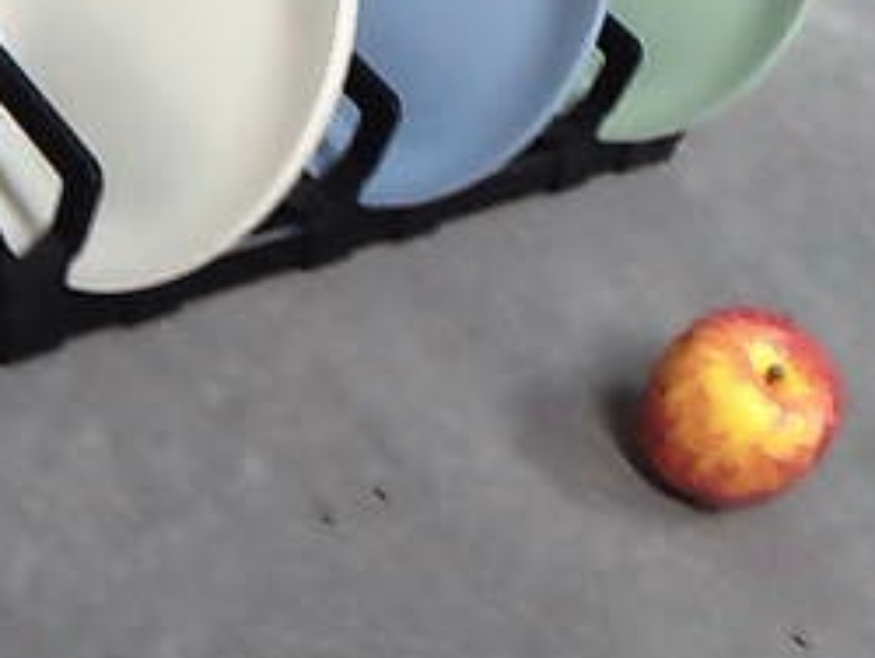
Query: Would the apple make it through a 42 mm-wide passage? True or false?
Result: False
